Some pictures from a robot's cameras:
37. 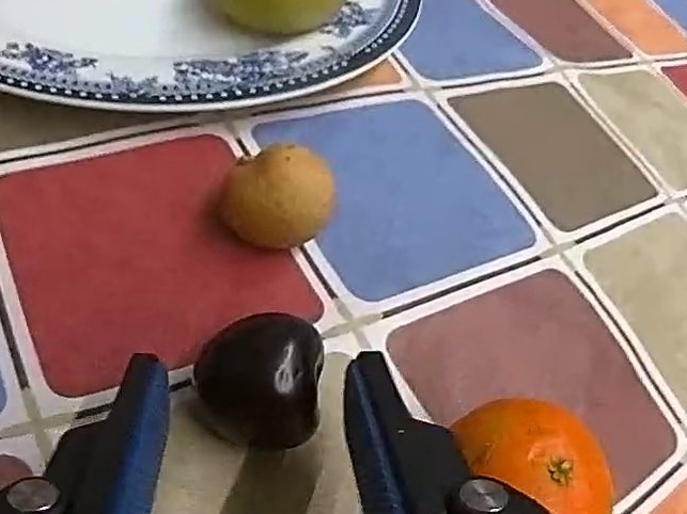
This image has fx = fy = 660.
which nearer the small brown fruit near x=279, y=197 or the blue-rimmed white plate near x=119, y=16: small brown fruit
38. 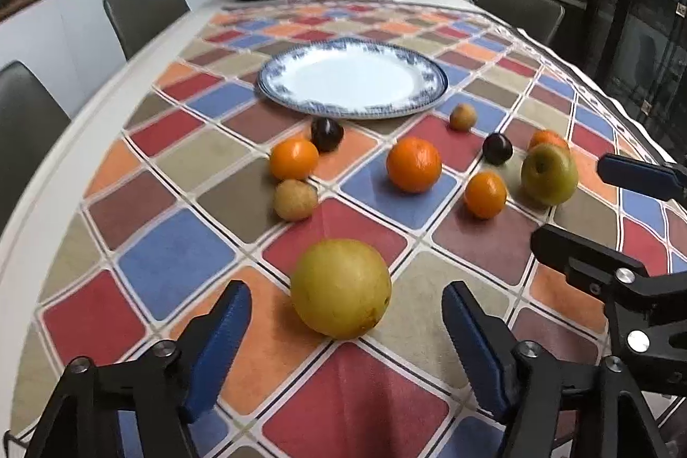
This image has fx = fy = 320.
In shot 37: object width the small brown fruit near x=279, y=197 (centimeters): 3
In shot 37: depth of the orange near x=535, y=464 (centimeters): 10
